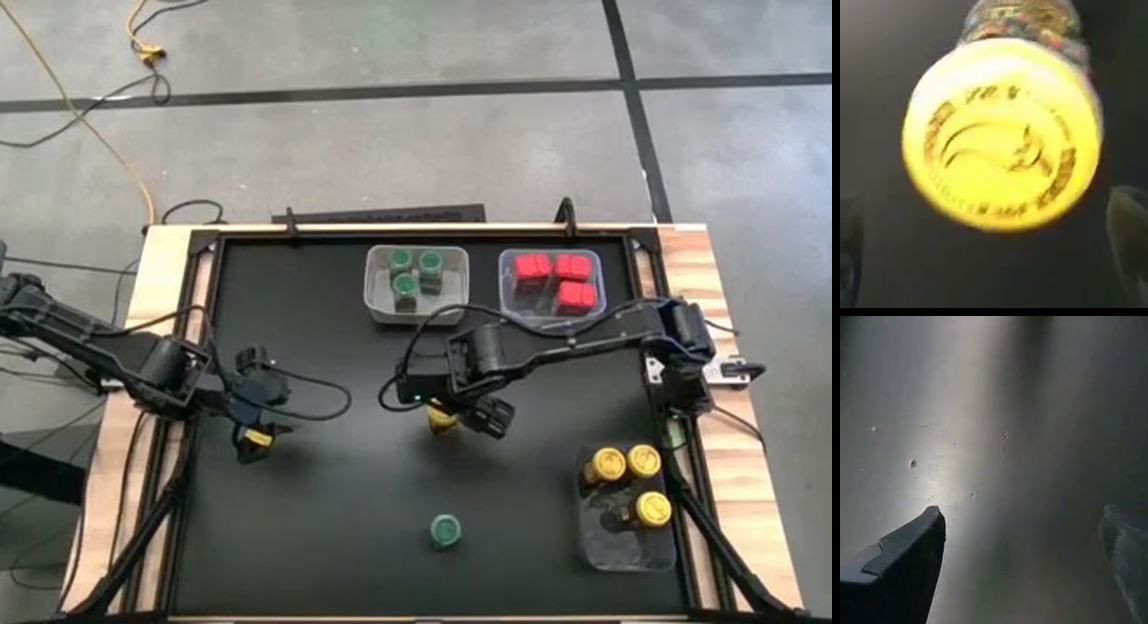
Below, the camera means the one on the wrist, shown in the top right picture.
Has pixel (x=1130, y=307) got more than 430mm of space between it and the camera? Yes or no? No.
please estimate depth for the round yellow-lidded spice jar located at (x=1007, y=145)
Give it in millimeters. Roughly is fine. 122mm.
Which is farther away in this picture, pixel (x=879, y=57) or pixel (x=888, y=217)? Pixel (x=888, y=217).
